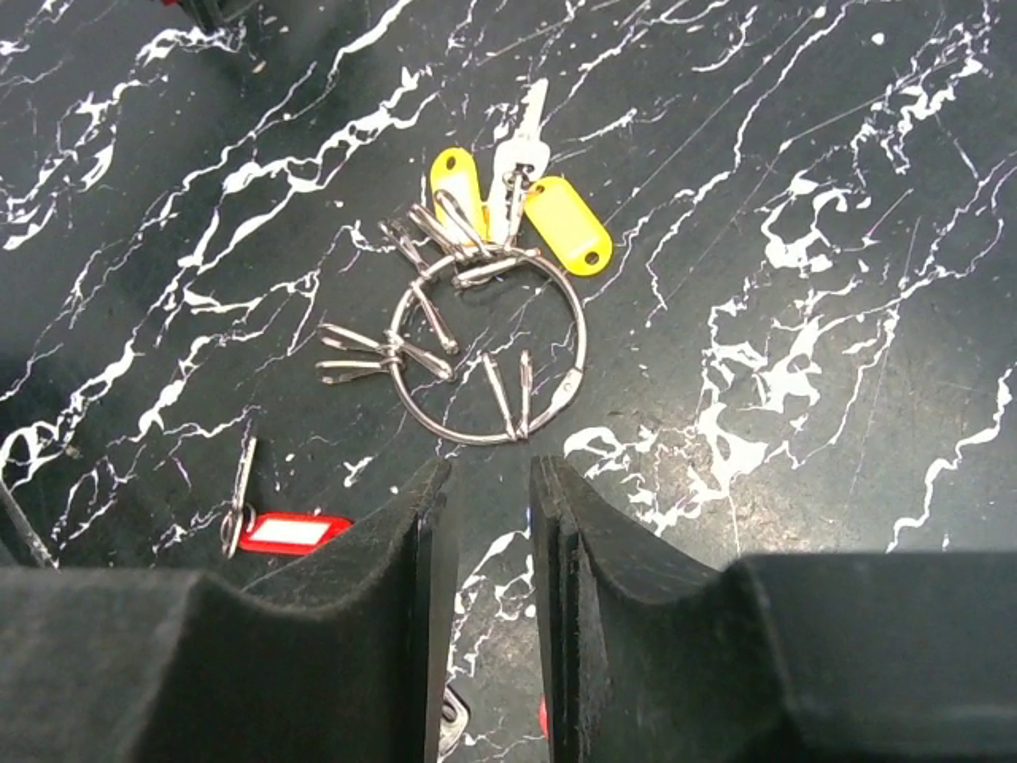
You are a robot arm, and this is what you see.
With x set to the yellow-tagged key at 556,210's center column, would img[:, x:] contain the red tag at 277,533's center? -> No.
Suppose the camera were aimed squarely at the red tag at 277,533. Which way, right or left, should it pan to center the yellow-tagged key at 556,210? -> Right.
